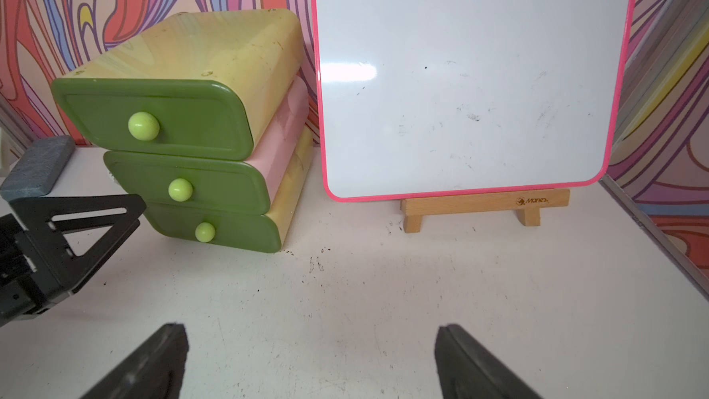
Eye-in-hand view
Prompt: To point directly at the whiteboard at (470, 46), which way does the arm need to shift in the wrist camera view, upward or downward?
Response: up

Prompt: gripper to the whiteboard: go left or go right?
Response: right

Prompt: Determine the axial distance between the fingertips and the whiteboard. In centimetres, please. A rough figure will do.
Response: 28 cm

